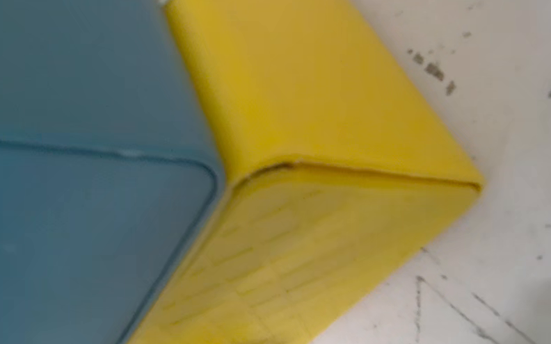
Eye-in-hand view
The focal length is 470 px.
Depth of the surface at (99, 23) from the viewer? About 2.9 in.
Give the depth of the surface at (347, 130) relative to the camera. About 3.6 in.
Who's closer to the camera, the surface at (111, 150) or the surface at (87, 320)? The surface at (111, 150).
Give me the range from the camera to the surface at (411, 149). About 4.1 in.
